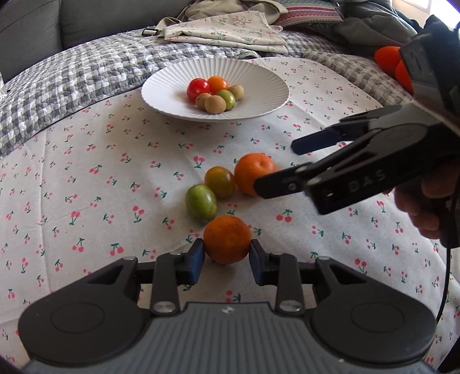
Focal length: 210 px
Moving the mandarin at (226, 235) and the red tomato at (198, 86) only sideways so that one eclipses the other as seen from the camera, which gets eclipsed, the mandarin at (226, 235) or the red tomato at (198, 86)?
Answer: The red tomato
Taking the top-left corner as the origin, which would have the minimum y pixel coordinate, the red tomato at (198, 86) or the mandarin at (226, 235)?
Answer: The red tomato
